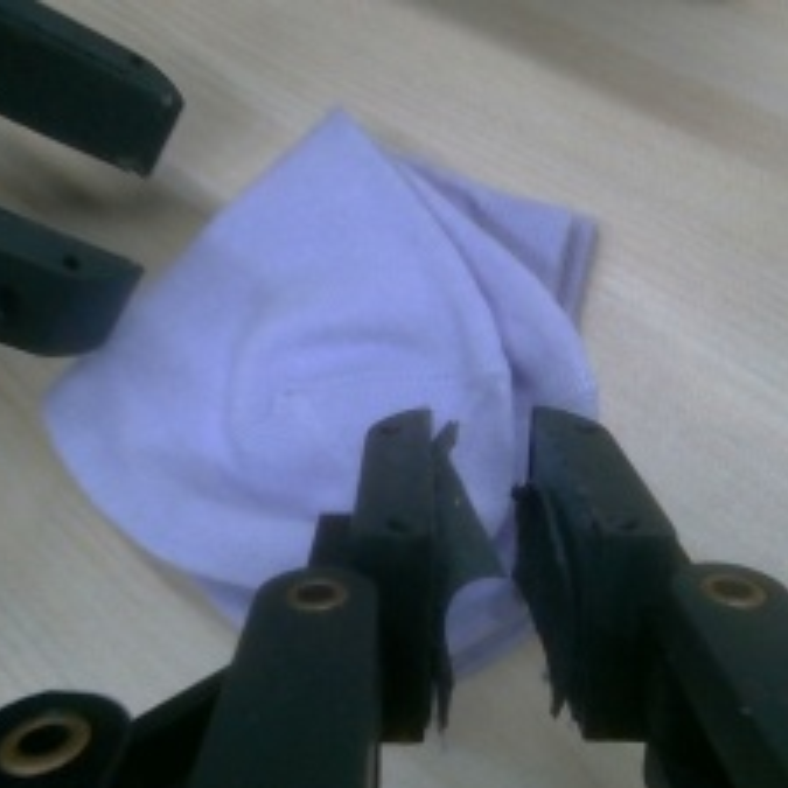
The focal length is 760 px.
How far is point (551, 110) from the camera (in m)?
0.16
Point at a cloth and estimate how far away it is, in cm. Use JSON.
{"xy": [369, 295], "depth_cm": 11.9}
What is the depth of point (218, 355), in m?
0.13
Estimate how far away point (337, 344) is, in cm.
11.8
